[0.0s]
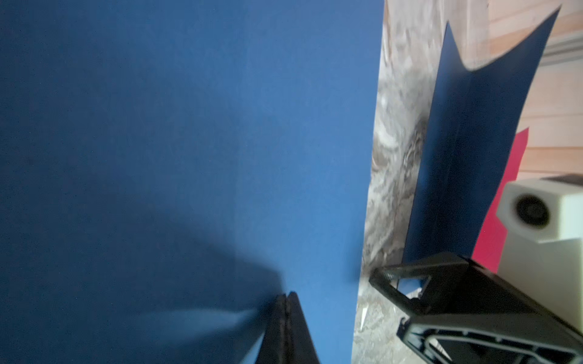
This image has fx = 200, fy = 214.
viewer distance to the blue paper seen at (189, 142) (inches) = 2.4
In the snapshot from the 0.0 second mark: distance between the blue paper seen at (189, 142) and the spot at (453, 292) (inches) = 8.7
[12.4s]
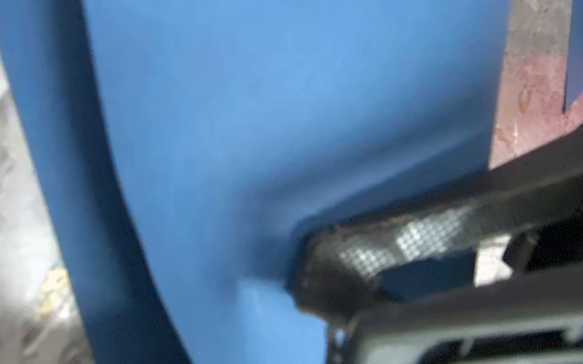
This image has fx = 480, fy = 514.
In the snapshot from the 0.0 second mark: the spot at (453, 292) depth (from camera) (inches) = 6.7
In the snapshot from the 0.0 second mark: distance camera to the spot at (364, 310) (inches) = 6.6
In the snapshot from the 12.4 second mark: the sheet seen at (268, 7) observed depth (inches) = 2.9
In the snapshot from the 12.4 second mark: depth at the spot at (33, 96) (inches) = 2.3
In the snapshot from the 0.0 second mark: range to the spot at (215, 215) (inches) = 2.7
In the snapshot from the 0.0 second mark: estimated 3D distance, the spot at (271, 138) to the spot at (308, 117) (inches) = 0.9
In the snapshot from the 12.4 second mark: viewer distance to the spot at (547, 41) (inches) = 9.2
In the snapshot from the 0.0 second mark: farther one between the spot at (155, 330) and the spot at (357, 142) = spot at (357, 142)
